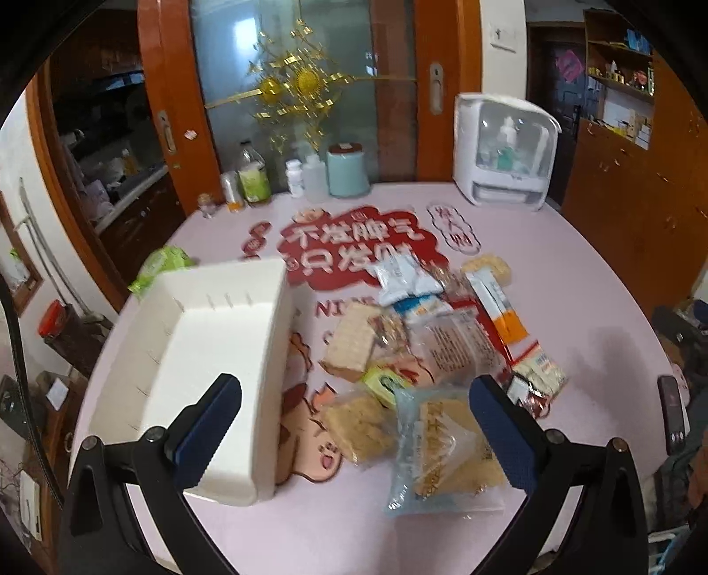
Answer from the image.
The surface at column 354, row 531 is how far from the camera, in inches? It's 7.9 in away.
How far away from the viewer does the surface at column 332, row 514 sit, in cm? Its depth is about 21.6 cm.
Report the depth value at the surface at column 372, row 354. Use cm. Its depth is about 35.2 cm.
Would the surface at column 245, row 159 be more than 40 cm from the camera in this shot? yes
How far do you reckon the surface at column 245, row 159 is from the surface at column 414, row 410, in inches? Around 27.3 in.
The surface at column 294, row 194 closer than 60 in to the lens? yes
